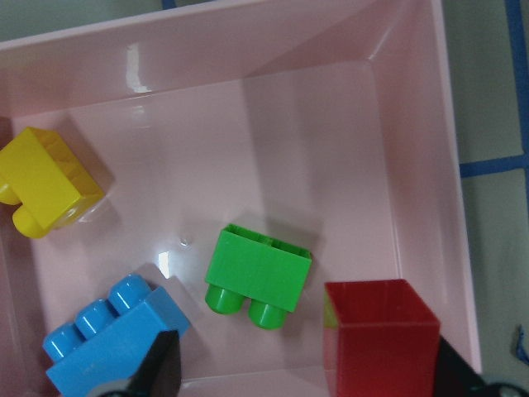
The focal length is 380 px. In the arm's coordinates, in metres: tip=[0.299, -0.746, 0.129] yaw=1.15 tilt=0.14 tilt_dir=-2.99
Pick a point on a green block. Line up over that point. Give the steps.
Green block: at (257, 273)
Where the gripper would land: (295, 286)
Gap right in the picture ≈ -0.026 m
Gap up in the picture ≈ 0.009 m
Picture right, in the arm's axes = (cos(yaw), sin(yaw)) = (cos(1.15), sin(1.15)) = (0.408, 0.913)
Picture up, in the arm's axes = (-sin(yaw), cos(yaw)) = (-0.913, 0.408)
Move = gap right × picture right + gap up × picture up = -0.026 × (0.408, 0.913) + 0.009 × (-0.913, 0.408) = (-0.019, -0.020) m
Goal = tip + move = (0.299, -0.746) + (-0.019, -0.020) = (0.280, -0.766) m
Distance to move = √((-0.019)² + (-0.020)²) = 0.028 m
Lined up already (within 0.02 m)? 0.028 ≥ 0.02, so no
